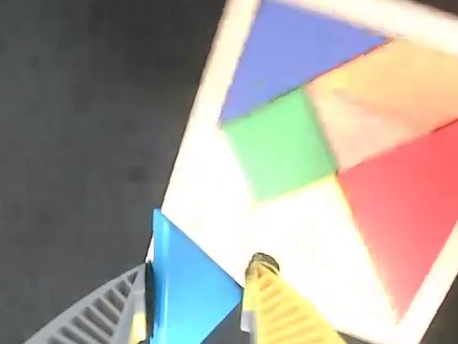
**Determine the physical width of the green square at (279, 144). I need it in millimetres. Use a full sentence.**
The real width of the green square at (279, 144) is roughly 32 millimetres.

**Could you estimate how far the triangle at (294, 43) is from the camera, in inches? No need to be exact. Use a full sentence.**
From where the picture was taken, the triangle at (294, 43) is about 6 inches away.

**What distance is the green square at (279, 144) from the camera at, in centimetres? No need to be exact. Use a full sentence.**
Looking through the camera, the green square at (279, 144) is about 18 centimetres away.

